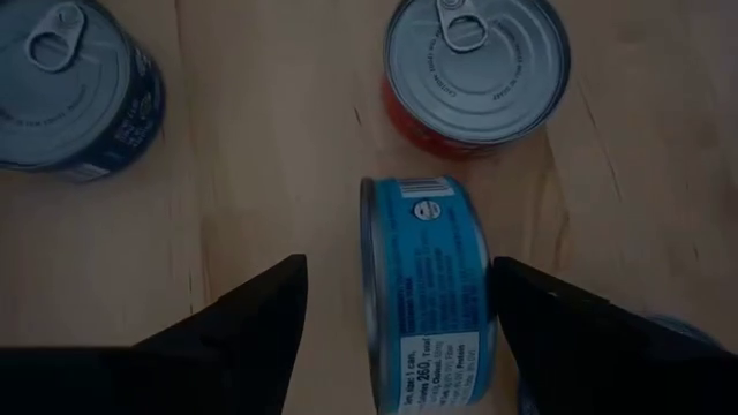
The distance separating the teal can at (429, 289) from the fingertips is 0.8cm.
